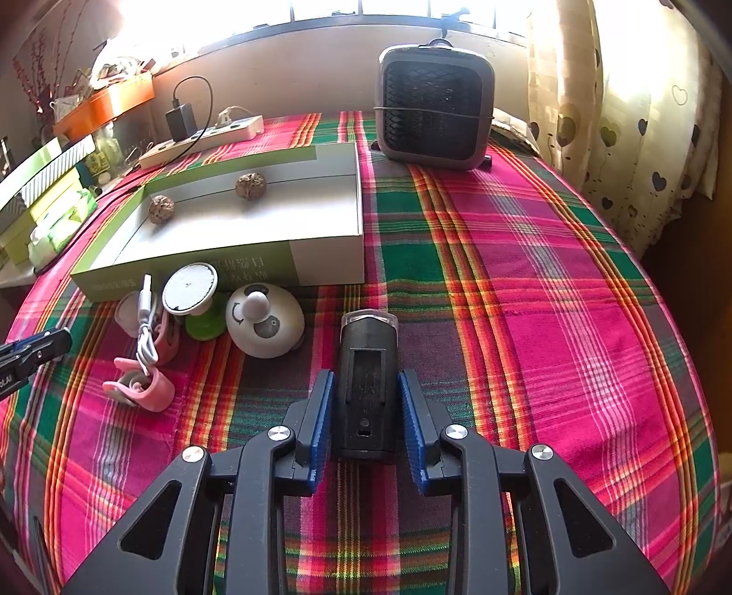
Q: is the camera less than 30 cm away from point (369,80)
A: No
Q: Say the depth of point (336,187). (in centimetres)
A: Somewhere near 24.3 cm.
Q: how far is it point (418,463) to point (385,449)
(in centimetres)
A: About 2.7 cm, straight-line.
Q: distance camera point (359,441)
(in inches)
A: I'd say 3.8 in.
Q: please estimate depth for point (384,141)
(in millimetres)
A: I'd say 266 mm.
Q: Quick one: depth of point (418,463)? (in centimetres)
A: Roughly 7.0 cm from the viewpoint.
